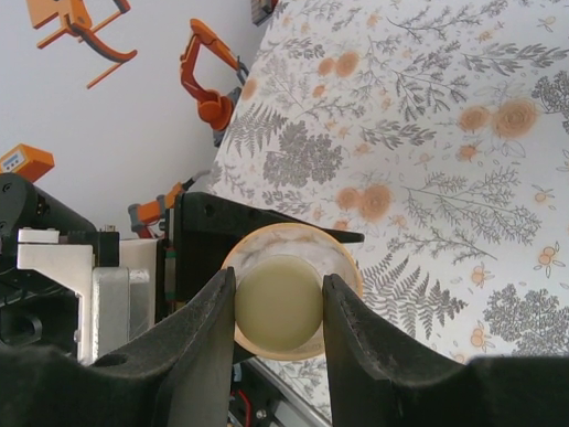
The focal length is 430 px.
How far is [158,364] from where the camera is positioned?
71 mm

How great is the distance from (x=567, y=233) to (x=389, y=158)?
0.211 m

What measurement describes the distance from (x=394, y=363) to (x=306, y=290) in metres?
0.072

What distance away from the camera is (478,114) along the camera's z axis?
0.464m

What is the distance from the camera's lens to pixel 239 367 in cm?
59.9

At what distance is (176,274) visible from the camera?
23.8cm

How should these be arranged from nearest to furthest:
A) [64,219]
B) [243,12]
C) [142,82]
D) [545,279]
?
[64,219] < [545,279] < [142,82] < [243,12]

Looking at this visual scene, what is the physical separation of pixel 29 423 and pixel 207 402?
0.062 meters

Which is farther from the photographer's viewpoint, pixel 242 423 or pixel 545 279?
pixel 242 423

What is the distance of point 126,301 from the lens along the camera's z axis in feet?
0.605

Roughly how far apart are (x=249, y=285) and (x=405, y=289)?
362mm

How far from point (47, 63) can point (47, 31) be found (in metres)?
0.045

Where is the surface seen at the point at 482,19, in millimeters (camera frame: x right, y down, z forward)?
(223, -218, 489)

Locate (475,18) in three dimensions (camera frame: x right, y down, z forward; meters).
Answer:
(0.219, -0.223, 0.497)

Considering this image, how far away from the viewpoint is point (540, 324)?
1.218ft

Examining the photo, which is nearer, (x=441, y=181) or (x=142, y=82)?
(x=441, y=181)

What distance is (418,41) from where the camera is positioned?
0.544m

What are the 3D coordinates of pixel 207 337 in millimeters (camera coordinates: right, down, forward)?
(-16, 26, 90)

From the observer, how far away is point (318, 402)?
1.668ft

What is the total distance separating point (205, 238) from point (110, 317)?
0.263 feet

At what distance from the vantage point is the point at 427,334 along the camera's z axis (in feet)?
1.439

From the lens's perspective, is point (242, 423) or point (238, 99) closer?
point (242, 423)

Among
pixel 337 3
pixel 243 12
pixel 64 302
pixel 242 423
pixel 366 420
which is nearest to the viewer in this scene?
pixel 366 420
